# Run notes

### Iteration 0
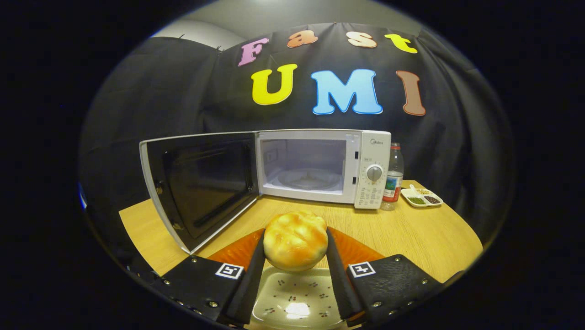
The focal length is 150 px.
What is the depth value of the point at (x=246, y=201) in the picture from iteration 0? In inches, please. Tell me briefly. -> Maybe 16.3 inches.

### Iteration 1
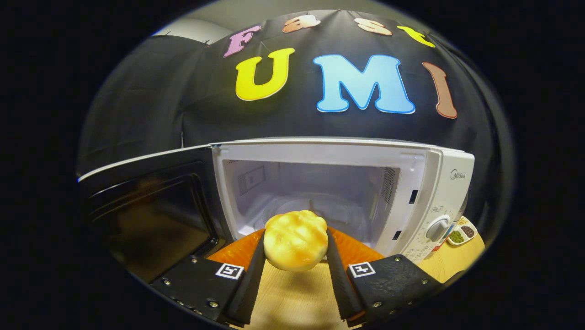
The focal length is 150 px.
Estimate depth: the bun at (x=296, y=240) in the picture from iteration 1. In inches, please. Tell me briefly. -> It's about 4.1 inches away.
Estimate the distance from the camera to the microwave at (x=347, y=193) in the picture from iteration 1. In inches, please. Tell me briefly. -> About 17.2 inches from the camera.
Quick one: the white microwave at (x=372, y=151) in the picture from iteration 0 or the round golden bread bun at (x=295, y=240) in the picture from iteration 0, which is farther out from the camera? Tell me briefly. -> I'd go with the white microwave.
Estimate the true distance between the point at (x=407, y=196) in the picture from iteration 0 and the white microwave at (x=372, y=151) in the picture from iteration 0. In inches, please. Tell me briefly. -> About 11.4 inches.
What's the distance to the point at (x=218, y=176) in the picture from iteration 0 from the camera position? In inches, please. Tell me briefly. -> Roughly 12.2 inches.
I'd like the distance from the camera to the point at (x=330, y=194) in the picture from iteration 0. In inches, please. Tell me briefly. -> 16.8 inches, roughly.
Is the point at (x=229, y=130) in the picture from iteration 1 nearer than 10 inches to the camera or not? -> No.
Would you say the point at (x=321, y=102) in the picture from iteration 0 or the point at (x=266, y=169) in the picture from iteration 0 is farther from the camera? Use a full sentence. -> The point at (x=321, y=102) in the picture from iteration 0, it's more distant.
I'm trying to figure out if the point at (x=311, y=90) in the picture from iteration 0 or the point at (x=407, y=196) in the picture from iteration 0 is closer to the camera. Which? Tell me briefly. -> the point at (x=407, y=196) in the picture from iteration 0
